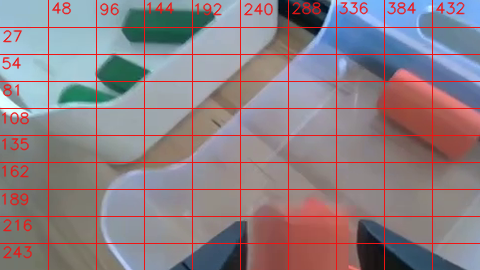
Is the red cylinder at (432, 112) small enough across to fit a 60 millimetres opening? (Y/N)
Y
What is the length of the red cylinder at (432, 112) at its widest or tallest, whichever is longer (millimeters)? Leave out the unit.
63
